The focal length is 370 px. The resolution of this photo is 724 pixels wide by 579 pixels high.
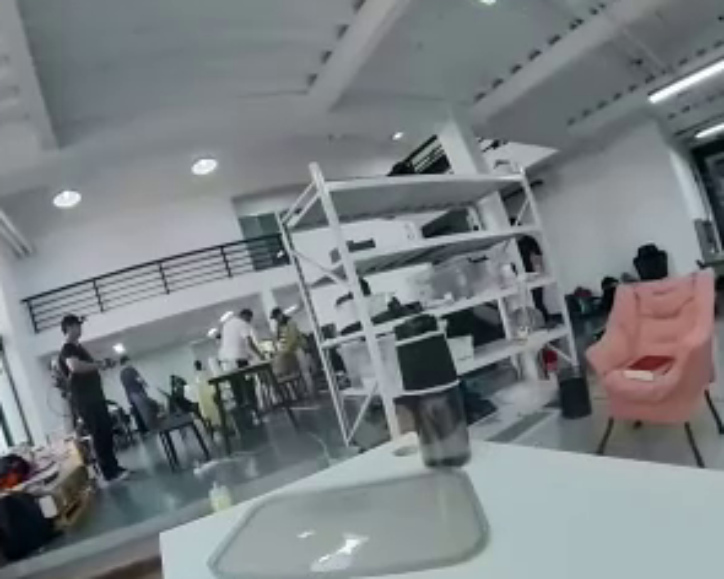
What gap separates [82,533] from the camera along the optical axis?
1.534m

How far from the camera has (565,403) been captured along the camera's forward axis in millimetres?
2666

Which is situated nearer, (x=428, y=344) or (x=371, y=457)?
(x=428, y=344)

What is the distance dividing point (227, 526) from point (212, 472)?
2.430 m

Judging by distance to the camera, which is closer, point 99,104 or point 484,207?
point 99,104

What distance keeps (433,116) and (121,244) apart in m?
4.082

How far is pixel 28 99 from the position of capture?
1434mm

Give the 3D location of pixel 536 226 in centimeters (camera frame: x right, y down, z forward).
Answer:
(138.1, -52.8, 311.9)

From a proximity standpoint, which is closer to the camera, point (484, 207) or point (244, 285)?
point (484, 207)

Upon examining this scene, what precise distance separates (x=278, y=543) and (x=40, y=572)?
2194 mm

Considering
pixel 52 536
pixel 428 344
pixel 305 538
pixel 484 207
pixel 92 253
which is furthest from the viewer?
pixel 92 253

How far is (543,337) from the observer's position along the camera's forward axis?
9.480ft

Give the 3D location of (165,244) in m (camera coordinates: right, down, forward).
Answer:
(-2.673, -0.765, 4.847)

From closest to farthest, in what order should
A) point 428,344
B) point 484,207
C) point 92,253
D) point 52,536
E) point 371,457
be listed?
point 428,344 < point 371,457 < point 52,536 < point 484,207 < point 92,253

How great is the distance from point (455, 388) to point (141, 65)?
2452mm

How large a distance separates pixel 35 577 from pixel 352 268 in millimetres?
2610

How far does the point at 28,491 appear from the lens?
1.478 m

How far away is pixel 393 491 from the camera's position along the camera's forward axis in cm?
53.2

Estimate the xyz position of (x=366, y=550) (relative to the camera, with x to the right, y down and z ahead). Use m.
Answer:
(0.024, 0.299, 0.373)

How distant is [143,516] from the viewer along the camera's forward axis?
1761 millimetres

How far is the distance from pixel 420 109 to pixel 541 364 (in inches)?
97.13

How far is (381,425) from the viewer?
2665 millimetres

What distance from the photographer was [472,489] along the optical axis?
1.571ft
